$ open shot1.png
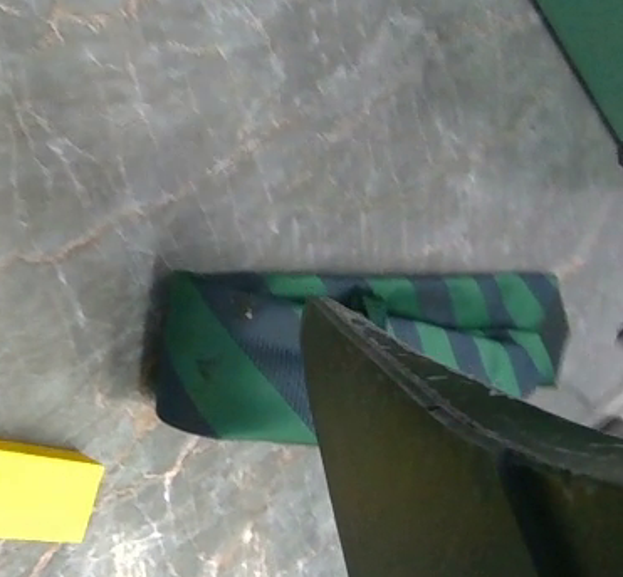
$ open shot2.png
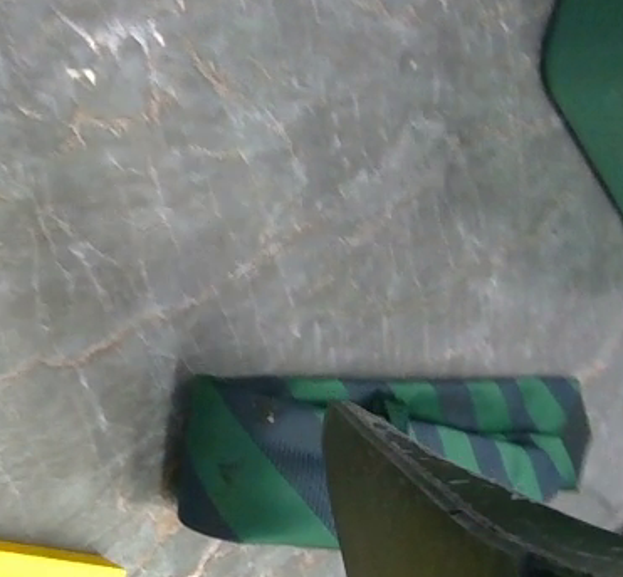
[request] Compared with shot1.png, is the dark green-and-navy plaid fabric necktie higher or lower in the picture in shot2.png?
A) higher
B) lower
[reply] B
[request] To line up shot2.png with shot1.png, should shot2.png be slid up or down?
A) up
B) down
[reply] A
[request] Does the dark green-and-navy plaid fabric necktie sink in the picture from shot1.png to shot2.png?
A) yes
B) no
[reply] A
